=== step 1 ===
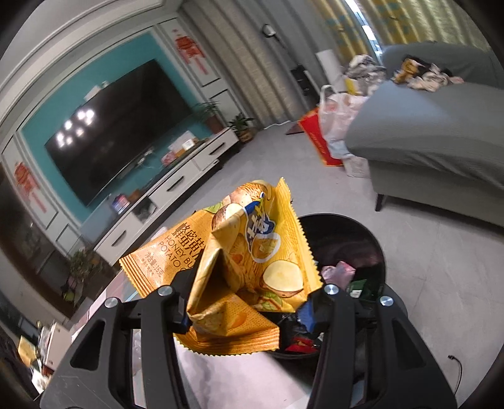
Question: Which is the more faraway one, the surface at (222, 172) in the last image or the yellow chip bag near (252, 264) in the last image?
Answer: The surface at (222, 172) in the last image.

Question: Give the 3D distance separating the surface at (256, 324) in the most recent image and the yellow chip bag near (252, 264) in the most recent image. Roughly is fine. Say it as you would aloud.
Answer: Thirty-three millimetres.

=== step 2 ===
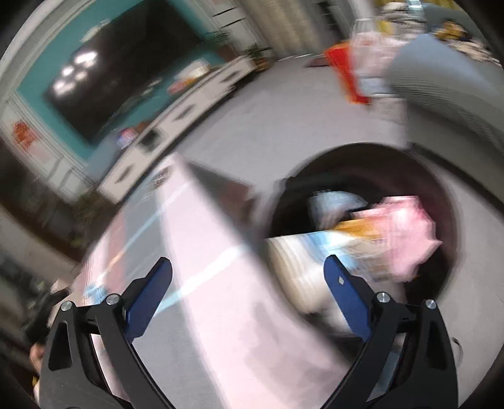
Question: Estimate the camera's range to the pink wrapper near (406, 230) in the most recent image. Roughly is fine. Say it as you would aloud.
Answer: One hundred eighty-one millimetres.

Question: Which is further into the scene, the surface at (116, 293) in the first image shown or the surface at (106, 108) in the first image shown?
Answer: The surface at (106, 108) in the first image shown.

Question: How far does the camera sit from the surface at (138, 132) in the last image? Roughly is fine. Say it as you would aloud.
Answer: One thousand five hundred ninety-nine millimetres.

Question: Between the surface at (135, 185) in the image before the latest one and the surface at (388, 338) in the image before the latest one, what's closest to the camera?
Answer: The surface at (388, 338) in the image before the latest one.

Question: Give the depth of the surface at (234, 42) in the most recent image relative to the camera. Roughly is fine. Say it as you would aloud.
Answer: One thousand seven hundred sixty-five millimetres.

